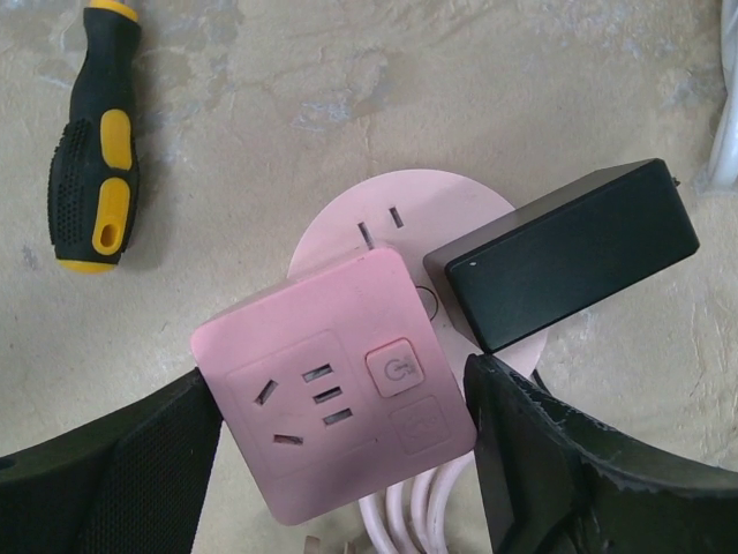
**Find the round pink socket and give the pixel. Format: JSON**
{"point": [391, 212]}

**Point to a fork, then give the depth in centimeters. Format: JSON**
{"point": null, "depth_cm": null}

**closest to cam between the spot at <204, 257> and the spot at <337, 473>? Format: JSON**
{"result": "spot at <337, 473>"}

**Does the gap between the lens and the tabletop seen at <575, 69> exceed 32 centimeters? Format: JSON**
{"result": false}

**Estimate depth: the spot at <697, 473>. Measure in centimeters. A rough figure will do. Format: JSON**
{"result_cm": 6}

